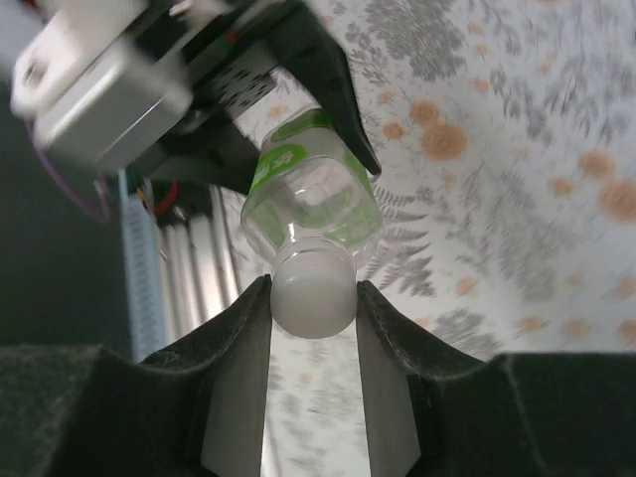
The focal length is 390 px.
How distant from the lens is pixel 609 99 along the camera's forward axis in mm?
383

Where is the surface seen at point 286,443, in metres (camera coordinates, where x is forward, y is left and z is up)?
(0.364, 0.031, -0.194)

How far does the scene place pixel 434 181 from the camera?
40.3cm

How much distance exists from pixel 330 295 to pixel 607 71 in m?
0.427

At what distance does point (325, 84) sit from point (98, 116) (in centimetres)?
10.3

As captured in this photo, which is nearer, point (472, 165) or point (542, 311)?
point (542, 311)

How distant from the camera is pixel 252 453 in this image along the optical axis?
0.100 m

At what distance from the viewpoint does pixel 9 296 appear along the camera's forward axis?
0.446 m

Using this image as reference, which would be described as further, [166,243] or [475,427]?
[166,243]

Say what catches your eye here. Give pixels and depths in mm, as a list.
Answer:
- white cap [314, 293]: 137 mm

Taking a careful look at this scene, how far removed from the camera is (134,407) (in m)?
0.043

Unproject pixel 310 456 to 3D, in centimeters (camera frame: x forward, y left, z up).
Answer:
(35.6, 0.9, -20.2)

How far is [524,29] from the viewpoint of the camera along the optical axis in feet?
1.402

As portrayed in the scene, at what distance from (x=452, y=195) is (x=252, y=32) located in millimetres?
294

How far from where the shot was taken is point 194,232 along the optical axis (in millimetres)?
457

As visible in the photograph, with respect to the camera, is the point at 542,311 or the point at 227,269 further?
the point at 227,269

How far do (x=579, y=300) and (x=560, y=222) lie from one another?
7.3 centimetres

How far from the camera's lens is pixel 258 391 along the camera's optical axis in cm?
10.8
